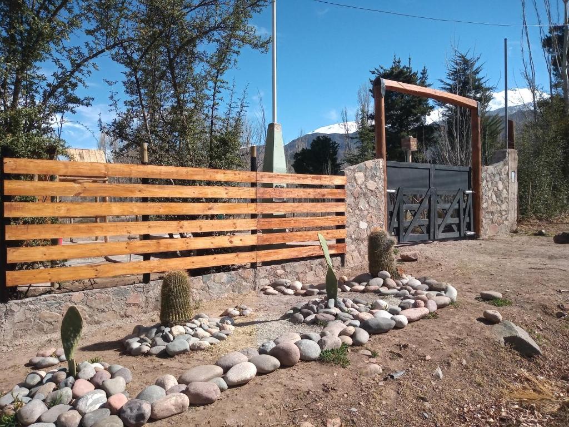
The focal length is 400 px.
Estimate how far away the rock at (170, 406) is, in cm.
263.7
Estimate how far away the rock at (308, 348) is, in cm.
343.4
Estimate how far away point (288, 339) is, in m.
3.738
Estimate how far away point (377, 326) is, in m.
4.020
